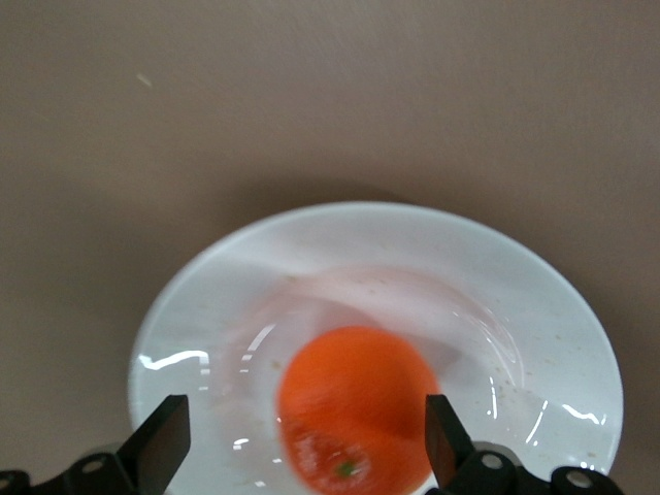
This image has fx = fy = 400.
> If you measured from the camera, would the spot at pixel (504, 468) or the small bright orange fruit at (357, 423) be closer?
spot at pixel (504, 468)
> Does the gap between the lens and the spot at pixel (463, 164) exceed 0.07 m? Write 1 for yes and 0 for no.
1
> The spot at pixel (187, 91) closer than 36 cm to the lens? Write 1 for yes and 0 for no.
1
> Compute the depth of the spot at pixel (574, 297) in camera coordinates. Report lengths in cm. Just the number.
16.5
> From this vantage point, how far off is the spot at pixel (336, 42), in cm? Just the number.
16.0
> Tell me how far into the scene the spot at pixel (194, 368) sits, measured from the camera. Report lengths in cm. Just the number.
20.5
